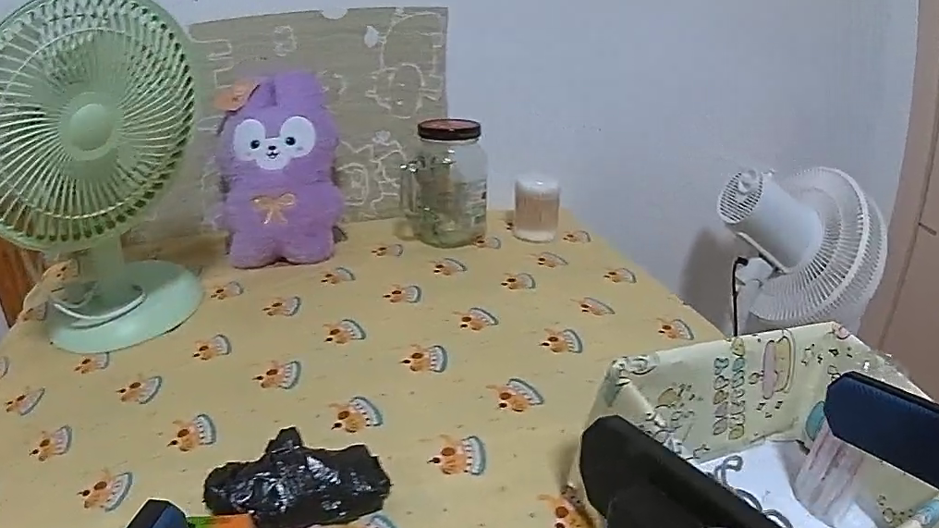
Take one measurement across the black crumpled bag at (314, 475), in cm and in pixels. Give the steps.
Physical span: about 10.3 cm
Edges: (203, 494), (381, 465)
Span in the image = sqrt((381 - 203)^2 + (494 - 465)^2) = 180 px
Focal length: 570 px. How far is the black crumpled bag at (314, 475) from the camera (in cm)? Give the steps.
Depth = focal length * physical span / span in the image = 570 * 10.3 / 180 = 32.6 cm
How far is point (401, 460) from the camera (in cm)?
35.6
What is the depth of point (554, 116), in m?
0.707
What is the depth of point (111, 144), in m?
0.369
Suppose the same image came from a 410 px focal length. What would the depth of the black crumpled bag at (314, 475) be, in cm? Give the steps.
Depth = focal length * physical span / span in the image = 410 * 10.3 / 180 = 23.5 cm
